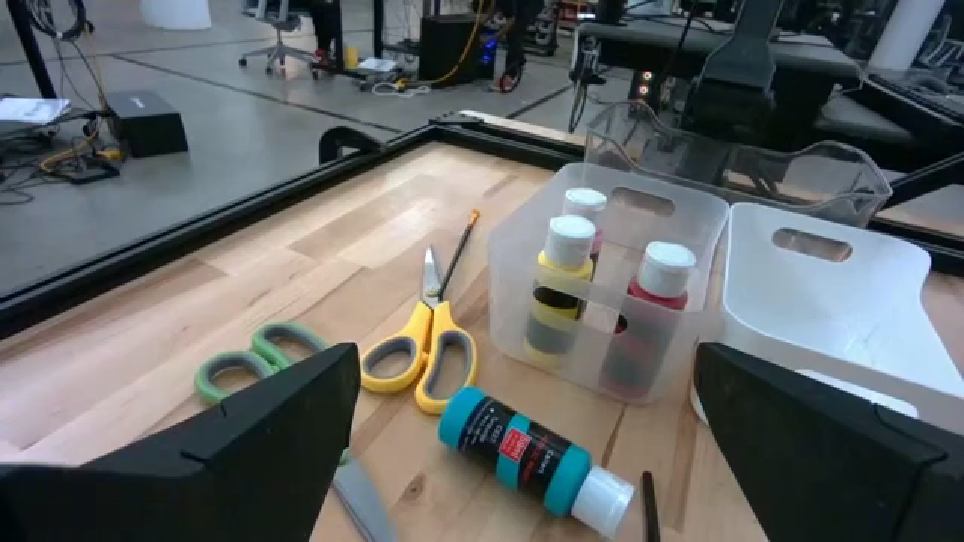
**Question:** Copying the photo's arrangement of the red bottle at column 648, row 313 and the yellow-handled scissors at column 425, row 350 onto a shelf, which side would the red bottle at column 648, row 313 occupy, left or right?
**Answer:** right

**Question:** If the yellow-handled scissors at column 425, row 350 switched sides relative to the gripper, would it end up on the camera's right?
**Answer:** yes

